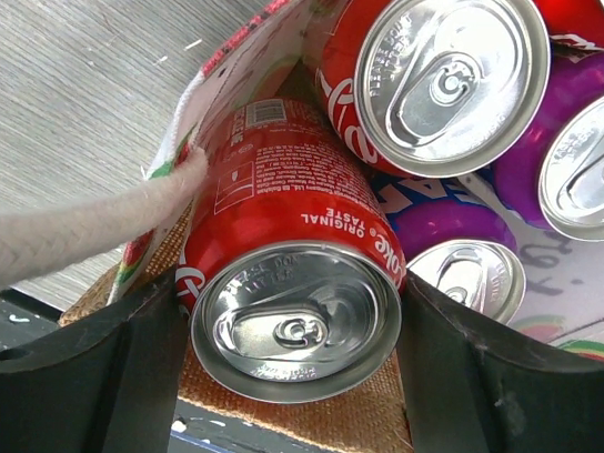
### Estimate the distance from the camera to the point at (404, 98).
4.8 inches.

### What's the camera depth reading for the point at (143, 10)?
8.1 inches.

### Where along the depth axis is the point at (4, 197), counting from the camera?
9.8 inches.

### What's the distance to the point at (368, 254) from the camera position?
4.3 inches.

